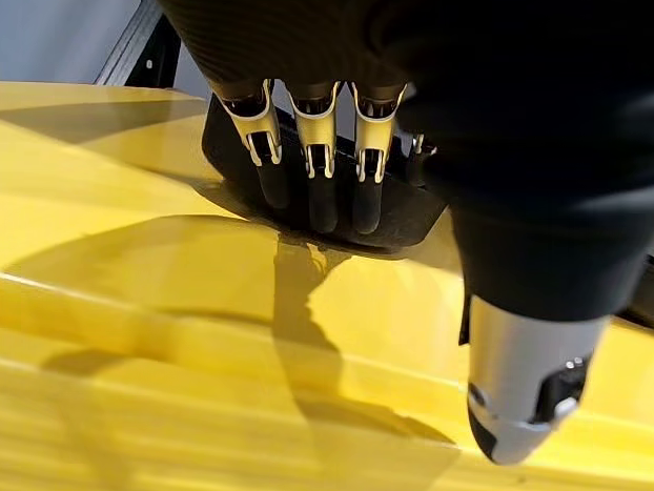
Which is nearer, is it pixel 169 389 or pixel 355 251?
pixel 169 389

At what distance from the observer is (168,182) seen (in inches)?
6.41

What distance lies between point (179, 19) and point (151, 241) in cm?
6.6

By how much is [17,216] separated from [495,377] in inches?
5.38

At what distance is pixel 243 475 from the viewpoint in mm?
83

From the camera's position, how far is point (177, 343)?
84 mm

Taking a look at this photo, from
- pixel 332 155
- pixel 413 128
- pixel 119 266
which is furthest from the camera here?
pixel 332 155

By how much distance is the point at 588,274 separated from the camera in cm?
5.1

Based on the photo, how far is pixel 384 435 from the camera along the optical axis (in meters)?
0.087

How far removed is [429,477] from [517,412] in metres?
0.036

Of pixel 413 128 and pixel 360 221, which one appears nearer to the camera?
pixel 413 128

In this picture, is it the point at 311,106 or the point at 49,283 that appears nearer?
the point at 49,283

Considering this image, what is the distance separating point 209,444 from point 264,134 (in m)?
0.111

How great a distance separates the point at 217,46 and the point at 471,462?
123 millimetres

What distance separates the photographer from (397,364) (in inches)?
3.88

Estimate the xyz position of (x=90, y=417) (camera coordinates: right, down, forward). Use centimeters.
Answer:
(-5.9, 4.3, 8.1)

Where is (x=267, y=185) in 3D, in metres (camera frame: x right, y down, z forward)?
(-0.028, -0.028, 0.157)

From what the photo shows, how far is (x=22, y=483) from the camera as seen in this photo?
7.7 cm

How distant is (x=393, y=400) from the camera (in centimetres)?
9.7

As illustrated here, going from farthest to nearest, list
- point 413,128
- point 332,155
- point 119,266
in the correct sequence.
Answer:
point 332,155
point 119,266
point 413,128

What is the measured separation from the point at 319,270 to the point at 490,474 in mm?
87

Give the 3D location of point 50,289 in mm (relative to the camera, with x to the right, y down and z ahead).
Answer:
(-70, 11, 84)

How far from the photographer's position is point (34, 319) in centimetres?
8.4
